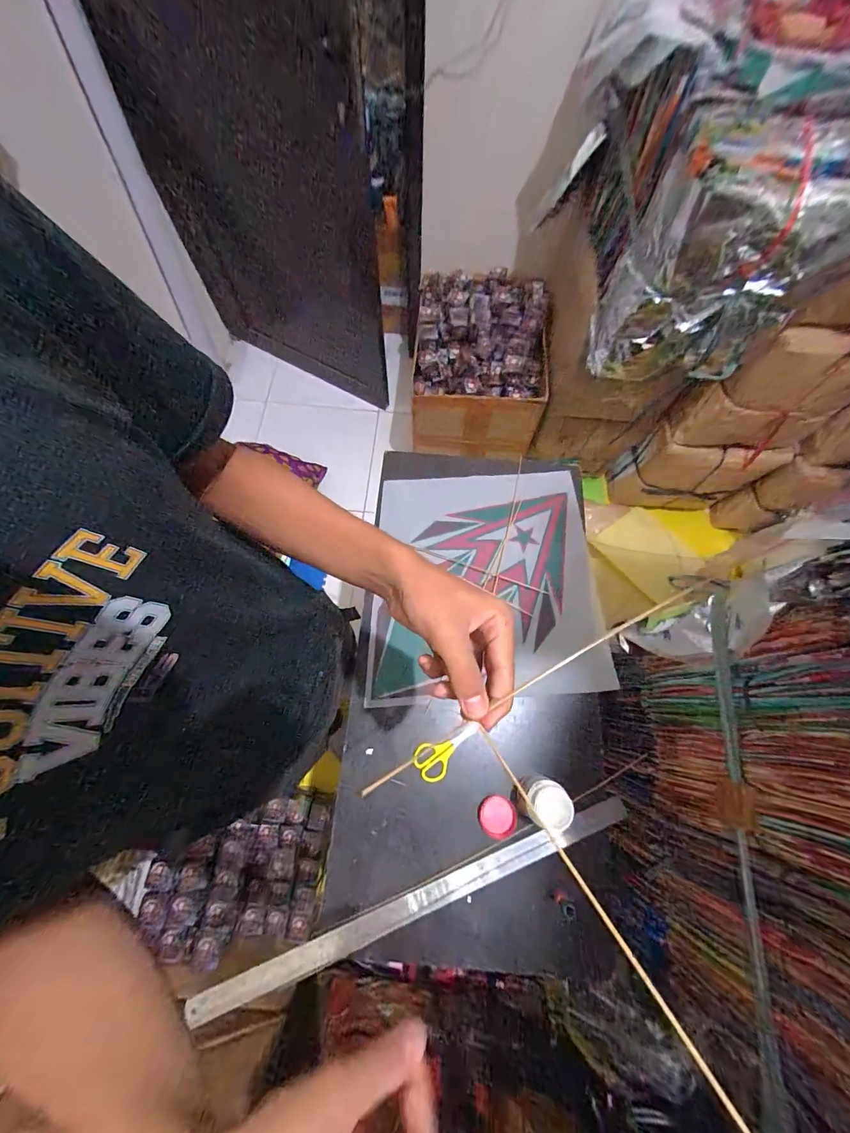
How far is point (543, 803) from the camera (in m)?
0.504
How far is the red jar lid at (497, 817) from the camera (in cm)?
55.3
